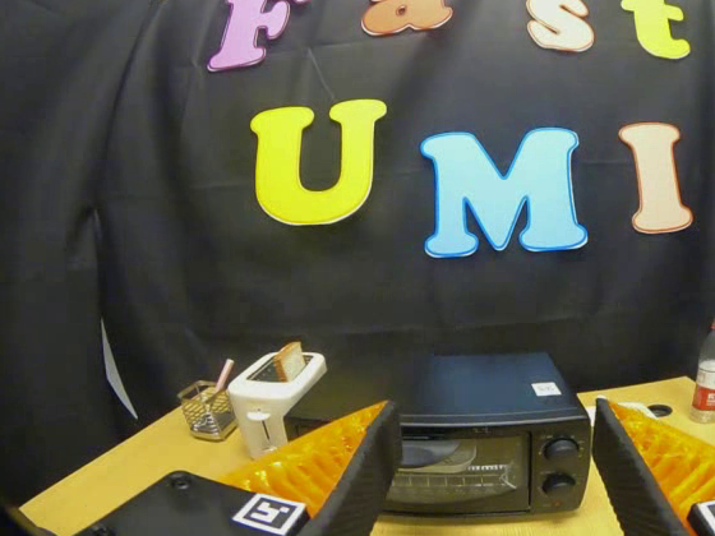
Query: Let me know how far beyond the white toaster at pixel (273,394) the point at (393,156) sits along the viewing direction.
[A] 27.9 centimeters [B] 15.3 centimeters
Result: A
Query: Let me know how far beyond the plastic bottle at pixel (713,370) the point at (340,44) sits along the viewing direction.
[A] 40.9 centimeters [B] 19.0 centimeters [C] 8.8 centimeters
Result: A
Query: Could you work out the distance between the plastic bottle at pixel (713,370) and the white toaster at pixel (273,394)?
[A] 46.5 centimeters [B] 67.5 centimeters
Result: B
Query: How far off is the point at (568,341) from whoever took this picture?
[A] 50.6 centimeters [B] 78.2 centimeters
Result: B
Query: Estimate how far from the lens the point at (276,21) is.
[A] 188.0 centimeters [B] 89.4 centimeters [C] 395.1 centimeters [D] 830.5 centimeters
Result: B
